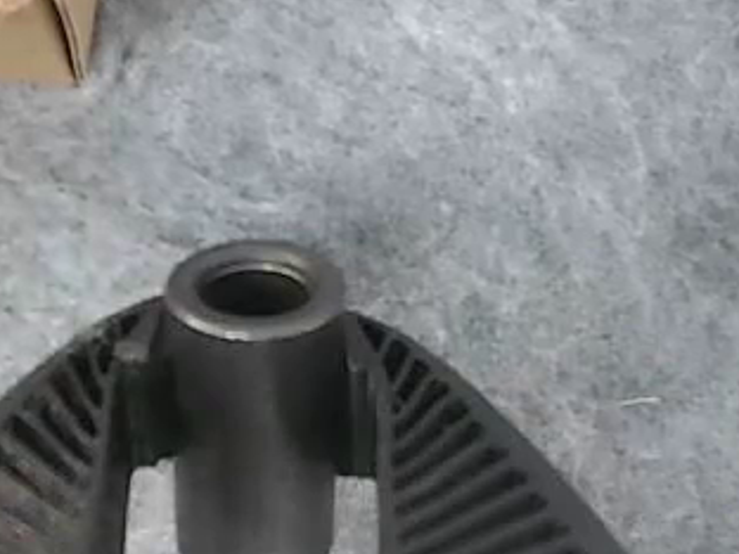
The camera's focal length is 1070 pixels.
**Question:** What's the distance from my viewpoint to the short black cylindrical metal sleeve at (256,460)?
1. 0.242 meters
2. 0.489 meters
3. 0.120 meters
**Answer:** 3.

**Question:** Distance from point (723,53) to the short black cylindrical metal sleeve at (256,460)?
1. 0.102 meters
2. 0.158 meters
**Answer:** 1.

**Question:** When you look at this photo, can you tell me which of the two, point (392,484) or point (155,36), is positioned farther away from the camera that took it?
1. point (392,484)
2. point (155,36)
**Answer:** 2.

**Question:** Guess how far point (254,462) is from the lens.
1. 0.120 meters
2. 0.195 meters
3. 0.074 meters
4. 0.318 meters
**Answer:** 1.

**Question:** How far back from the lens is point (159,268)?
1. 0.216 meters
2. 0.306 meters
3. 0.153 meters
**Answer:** 3.

